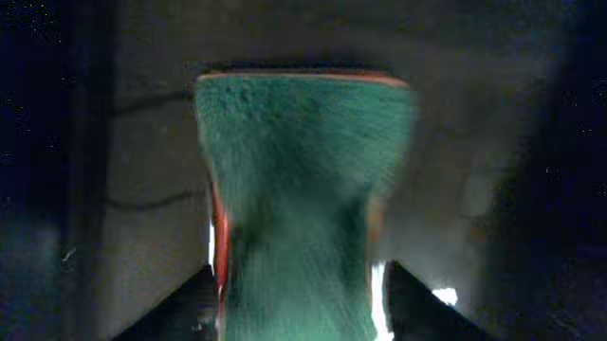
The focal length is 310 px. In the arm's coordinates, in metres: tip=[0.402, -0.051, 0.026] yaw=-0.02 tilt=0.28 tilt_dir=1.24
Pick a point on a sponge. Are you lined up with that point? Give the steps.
Sponge: at (303, 189)
Spot straight below the gripper: (300, 267)
Offset right in the picture ~ 0.001 m
Offset up in the picture ~ 0.025 m
Picture right, in the arm's axes = (cos(yaw), sin(yaw)) = (cos(-0.02), sin(-0.02)) = (1.000, -0.020)
Picture up, in the arm's axes = (-sin(yaw), cos(yaw)) = (0.020, 1.000)
Move = offset right * picture right + offset up * picture up = 0.001 * (1.000, -0.020) + 0.025 * (0.020, 1.000) = (0.002, 0.025) m
New position = tip + move = (0.402, -0.051) + (0.002, 0.025) = (0.404, -0.026) m
Distance to move = sqrt(0.002**2 + 0.025**2) = 0.025 m
Lined up (within 0.02 m)? 0.025 >= 0.02, so no
